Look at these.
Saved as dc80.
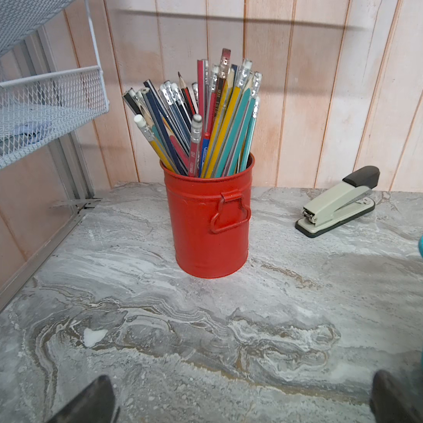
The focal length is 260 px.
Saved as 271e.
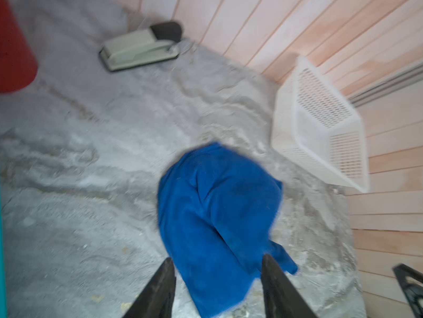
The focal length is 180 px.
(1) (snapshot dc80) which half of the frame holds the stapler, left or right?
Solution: right
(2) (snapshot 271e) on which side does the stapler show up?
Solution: left
